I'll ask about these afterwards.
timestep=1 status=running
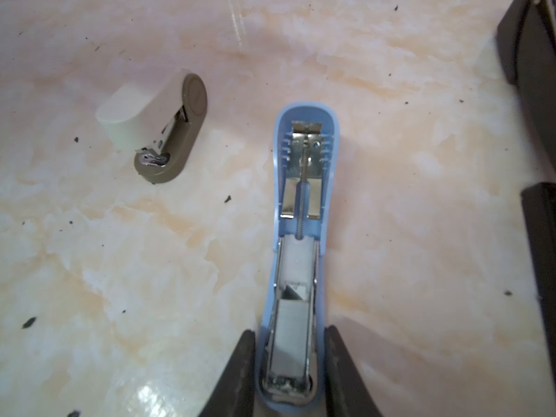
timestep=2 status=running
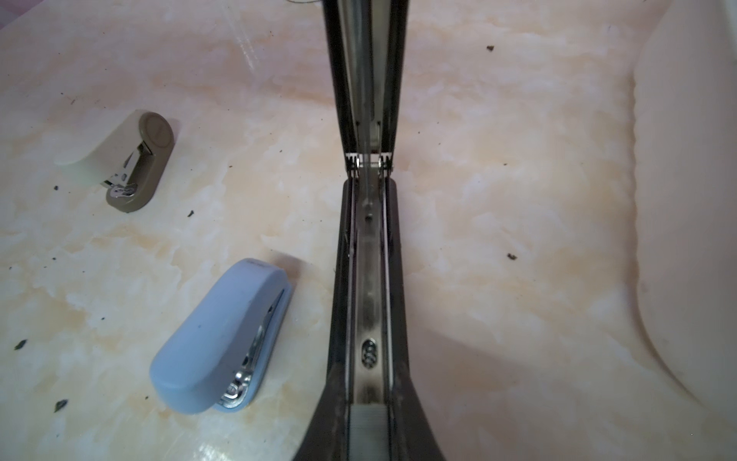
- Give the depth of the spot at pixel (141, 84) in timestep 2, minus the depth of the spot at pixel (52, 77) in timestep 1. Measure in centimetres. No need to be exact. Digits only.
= 4
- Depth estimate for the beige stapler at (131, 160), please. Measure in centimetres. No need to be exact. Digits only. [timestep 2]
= 17
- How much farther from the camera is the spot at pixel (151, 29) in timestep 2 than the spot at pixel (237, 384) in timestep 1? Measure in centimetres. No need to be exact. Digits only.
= 21
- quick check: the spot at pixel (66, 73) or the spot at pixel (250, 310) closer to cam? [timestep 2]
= spot at pixel (250, 310)
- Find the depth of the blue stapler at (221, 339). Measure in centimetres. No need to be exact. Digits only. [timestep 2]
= 10
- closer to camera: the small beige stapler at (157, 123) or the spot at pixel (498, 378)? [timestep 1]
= spot at pixel (498, 378)
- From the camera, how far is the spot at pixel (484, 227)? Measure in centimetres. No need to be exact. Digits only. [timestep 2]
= 14
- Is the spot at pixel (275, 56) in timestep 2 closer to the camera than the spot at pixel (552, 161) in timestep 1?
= Nope
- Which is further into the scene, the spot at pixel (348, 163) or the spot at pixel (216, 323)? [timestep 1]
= spot at pixel (348, 163)
